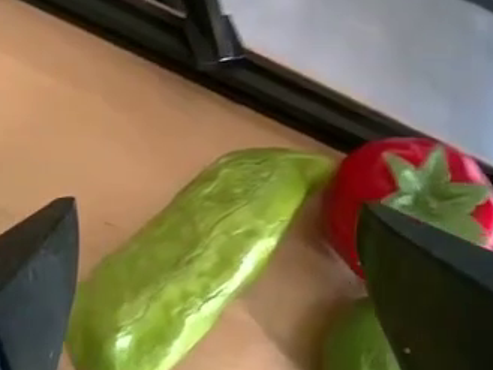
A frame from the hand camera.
In the photo, the tomato at (415, 198) appears, relative to the cucumber at (191, 259), more to the right.
the on-screen vertical direction for getting the cucumber at (191, 259) to the tomato at (415, 198) is up
